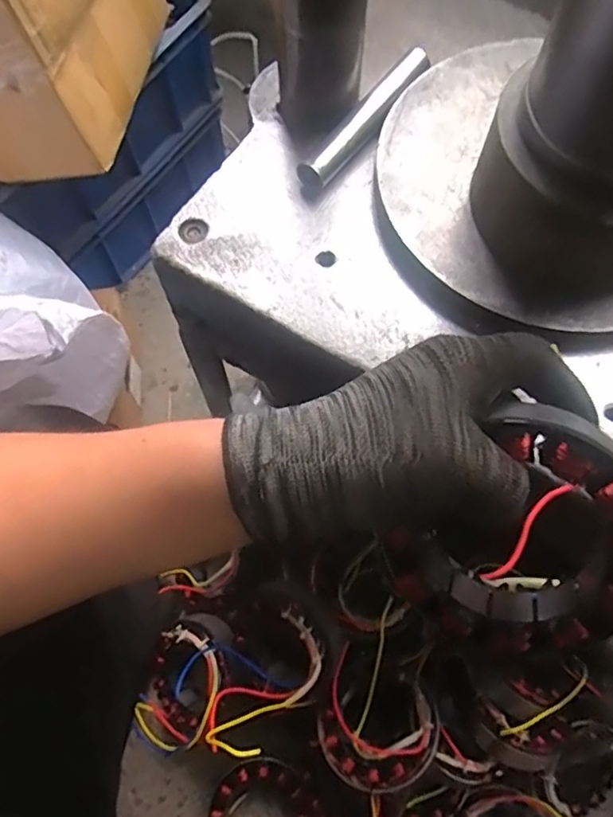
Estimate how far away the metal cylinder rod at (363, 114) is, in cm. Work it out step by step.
Edges: (427, 54), (301, 188)
Actual size ≈ 14.4 cm
Size in the image = √((427 − 301)² + (188 − 54)²) = 184 px
Focal length ≈ 600 px
Distance from the camera = focal length × actual size / size in the image = 600 × 14.4 / 184 = 47.0 cm
